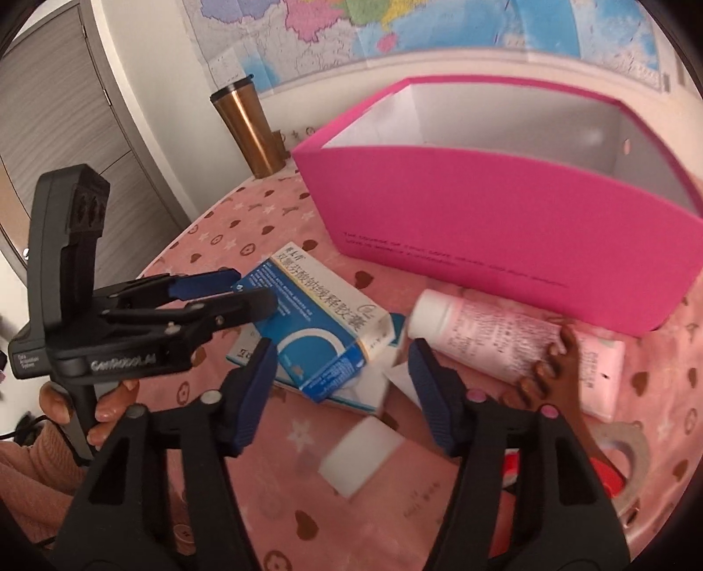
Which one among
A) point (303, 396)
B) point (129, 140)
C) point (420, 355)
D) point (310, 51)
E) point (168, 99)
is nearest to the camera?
point (420, 355)

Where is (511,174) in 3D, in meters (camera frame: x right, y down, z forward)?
(0.079, -0.047, 0.100)

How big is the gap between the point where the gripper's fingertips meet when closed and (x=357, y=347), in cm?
0.8

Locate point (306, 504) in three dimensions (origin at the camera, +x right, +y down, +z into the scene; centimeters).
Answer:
(-1.9, 12.6, 10.8)

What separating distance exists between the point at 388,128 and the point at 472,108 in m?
0.12

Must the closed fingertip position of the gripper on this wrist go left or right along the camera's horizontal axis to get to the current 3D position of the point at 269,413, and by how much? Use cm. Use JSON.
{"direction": "left", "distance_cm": 4.8}

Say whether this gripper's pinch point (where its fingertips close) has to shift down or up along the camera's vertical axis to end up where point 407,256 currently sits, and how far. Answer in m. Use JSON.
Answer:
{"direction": "up", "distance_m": 0.050}

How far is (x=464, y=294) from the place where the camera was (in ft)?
0.58

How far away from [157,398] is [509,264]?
295mm

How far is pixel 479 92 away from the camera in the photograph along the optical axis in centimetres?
24.1

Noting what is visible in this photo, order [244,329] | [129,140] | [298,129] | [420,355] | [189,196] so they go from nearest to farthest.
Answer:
[420,355] < [244,329] < [298,129] < [129,140] < [189,196]

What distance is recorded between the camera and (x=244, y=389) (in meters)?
0.07

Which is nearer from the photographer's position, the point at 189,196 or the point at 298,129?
the point at 298,129

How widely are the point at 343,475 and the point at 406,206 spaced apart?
0.15 metres

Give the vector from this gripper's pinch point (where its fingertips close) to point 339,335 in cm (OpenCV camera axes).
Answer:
(-0.2, -0.6, 0.4)

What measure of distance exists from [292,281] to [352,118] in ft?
0.54

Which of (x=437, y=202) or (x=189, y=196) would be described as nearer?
(x=437, y=202)

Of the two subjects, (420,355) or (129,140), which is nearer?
(420,355)

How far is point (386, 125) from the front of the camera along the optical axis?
266mm

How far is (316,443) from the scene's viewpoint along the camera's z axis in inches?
5.33

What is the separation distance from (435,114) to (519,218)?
26.7cm

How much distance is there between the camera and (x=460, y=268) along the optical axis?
0.17 meters

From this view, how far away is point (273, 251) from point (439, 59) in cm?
33.8

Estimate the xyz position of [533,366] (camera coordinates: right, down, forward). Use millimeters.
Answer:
(95, 45, 103)

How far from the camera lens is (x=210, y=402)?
2.61 inches

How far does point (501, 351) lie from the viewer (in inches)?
4.66

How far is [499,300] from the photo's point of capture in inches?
6.46
